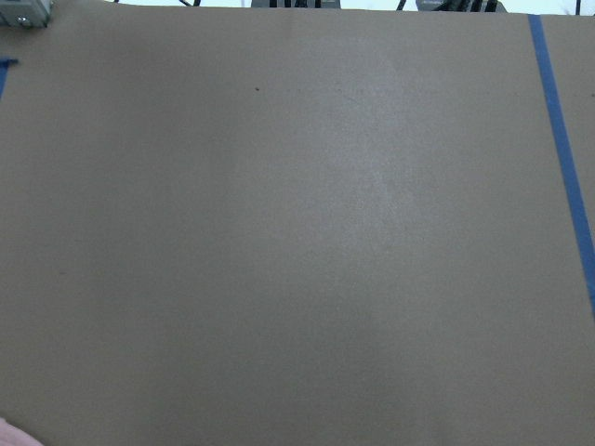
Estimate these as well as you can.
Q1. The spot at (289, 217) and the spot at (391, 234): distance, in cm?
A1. roughly 6.6 centimeters

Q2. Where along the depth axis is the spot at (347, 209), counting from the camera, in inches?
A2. roughly 11.0 inches

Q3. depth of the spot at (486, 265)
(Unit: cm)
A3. roughly 26.9 centimeters

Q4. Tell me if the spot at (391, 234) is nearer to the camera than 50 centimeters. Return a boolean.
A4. true

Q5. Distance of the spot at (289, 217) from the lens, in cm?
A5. roughly 27.6 centimeters

